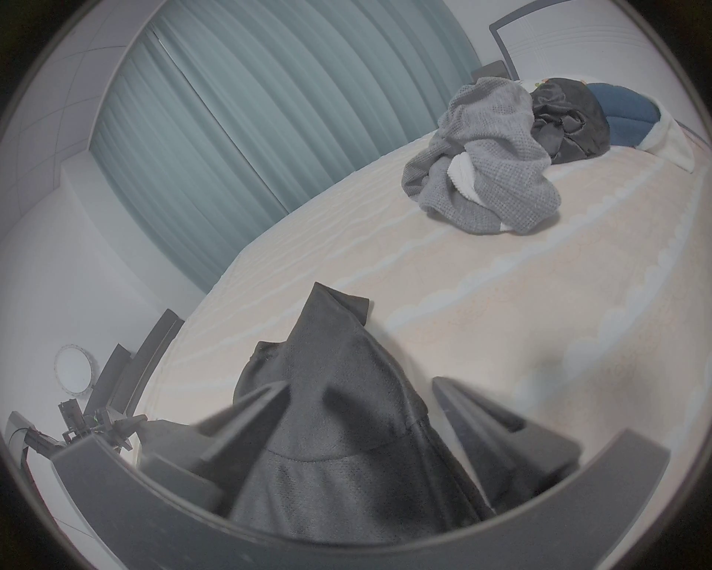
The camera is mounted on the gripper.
What's the distance from my viewpoint to the spot at pixel (287, 180)?
1) 24.1 in
2) 49.1 in
2) 49.1 in
Check if the spot at pixel (277, 146) is closer to camera than the spot at pixel (270, 281).
1) Yes
2) No
2) No
How much farther from the camera is the spot at pixel (450, 182) than the spot at pixel (474, 171)?
1) 1.3 in
2) 0.8 in
1) 1.3 in
Find the depth of the spot at pixel (357, 410).
1) 6.2 in
2) 1.2 in
3) 3.5 in
4) 2.0 in
3) 3.5 in
dist the spot at pixel (474, 171) to the spot at pixel (277, 146)?
1) 56.2 in
2) 195.1 in
3) 104.7 in
4) 363.5 in
1) 56.2 in
Check: the spot at pixel (210, 232) nearer than 30 in to camera?
1) Yes
2) No
2) No
